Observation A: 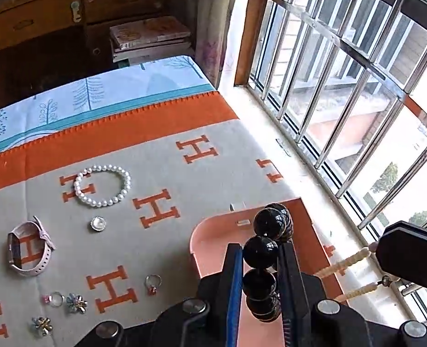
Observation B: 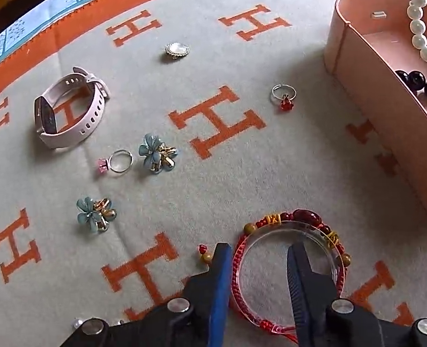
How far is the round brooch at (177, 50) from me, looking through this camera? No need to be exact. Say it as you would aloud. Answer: twenty-one centimetres
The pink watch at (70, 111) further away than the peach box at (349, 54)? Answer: yes
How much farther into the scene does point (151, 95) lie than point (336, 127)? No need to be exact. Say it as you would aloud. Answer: three centimetres
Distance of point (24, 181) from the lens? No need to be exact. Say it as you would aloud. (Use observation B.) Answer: nineteen centimetres
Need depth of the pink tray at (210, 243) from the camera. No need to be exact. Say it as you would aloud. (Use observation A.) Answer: thirty-one centimetres
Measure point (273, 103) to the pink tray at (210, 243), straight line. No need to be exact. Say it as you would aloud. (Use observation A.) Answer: eighty-two centimetres
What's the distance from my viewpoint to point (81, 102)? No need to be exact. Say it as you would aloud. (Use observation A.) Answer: forty-five centimetres
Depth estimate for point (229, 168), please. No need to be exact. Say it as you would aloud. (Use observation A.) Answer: thirty-eight centimetres
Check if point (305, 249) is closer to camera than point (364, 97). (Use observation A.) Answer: yes
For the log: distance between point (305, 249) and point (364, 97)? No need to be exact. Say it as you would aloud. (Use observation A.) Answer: forty-nine centimetres
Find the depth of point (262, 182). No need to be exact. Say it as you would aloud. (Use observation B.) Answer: sixteen centimetres
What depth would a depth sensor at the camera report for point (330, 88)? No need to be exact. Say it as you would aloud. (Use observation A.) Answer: seventy-two centimetres
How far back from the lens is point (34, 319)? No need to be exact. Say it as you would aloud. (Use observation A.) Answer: twenty-four centimetres
